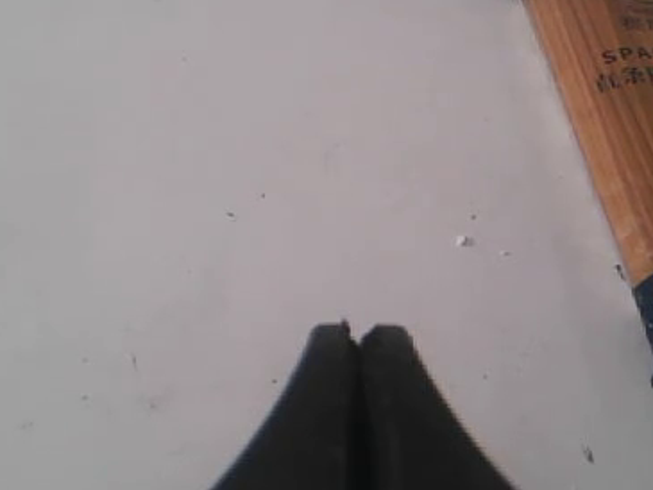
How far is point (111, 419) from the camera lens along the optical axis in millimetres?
292

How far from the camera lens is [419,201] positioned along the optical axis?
1.210ft

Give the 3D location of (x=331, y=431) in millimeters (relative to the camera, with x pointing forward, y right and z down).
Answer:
(90, 1, 18)

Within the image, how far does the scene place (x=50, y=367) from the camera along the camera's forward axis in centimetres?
30.4

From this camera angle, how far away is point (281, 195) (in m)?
0.37

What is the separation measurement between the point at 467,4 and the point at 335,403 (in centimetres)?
41.9

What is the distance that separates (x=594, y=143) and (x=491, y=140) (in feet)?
0.16

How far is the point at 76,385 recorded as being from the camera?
0.30 m

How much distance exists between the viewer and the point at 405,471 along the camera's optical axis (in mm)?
83

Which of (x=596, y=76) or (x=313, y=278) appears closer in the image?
(x=313, y=278)

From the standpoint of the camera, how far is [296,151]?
385 mm

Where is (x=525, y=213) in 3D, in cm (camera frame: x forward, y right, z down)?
(36.8, 8.3, -1.3)

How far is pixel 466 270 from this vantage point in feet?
1.13

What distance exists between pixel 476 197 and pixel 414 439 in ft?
0.96

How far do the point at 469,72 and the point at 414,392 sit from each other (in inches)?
13.99

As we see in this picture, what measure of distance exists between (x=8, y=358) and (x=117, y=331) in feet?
0.12

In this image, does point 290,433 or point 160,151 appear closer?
point 290,433

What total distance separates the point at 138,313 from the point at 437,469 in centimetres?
24.9

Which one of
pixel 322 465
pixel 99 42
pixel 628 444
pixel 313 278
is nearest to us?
pixel 322 465

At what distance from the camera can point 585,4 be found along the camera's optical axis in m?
0.41

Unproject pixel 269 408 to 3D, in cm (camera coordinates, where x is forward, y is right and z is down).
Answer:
(29.8, -1.9, 5.3)

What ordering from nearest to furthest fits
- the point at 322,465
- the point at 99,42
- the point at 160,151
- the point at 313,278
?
1. the point at 322,465
2. the point at 313,278
3. the point at 160,151
4. the point at 99,42
